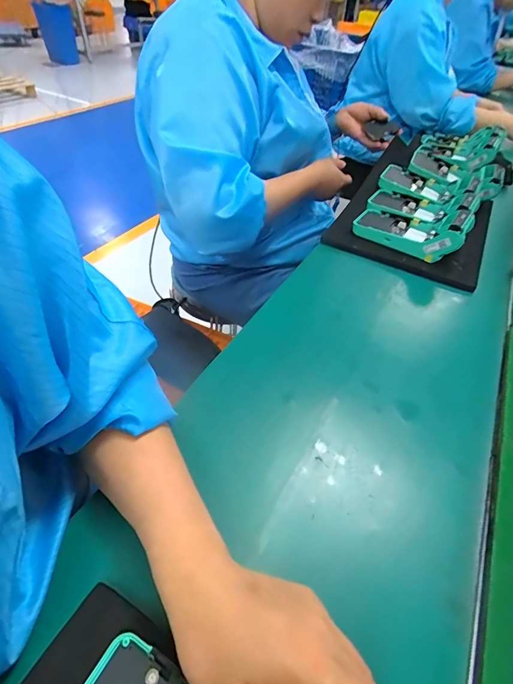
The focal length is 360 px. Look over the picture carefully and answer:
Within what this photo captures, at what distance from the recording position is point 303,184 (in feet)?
2.364

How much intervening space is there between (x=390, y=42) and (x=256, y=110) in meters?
0.804

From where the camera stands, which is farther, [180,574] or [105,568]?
[105,568]

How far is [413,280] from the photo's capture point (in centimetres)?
55.7

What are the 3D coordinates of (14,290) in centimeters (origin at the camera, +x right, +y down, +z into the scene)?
(-12.7, -2.7, 18.9)

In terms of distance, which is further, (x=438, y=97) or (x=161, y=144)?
(x=438, y=97)

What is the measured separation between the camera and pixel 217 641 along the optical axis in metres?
0.199

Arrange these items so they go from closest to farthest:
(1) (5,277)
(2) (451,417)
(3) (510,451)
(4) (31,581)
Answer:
(1) (5,277)
(4) (31,581)
(3) (510,451)
(2) (451,417)

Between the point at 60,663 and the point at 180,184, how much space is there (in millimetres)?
566

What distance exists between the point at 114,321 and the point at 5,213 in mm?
131

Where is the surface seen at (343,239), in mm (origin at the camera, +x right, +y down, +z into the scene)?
(148, -175, 614)

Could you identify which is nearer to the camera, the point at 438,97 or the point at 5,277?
the point at 5,277

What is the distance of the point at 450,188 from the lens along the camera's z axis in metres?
0.697

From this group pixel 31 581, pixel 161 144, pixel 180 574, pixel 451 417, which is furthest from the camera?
pixel 161 144

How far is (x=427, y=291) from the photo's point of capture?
54.2cm

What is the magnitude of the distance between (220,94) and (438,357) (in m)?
0.507

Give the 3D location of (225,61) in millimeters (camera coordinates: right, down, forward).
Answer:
(-47, -427, 549)

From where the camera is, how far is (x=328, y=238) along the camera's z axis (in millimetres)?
616

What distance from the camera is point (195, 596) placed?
0.710 feet

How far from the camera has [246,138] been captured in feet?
1.919

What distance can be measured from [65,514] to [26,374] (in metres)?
0.147

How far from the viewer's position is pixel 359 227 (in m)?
0.611

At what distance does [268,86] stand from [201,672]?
69.5 centimetres
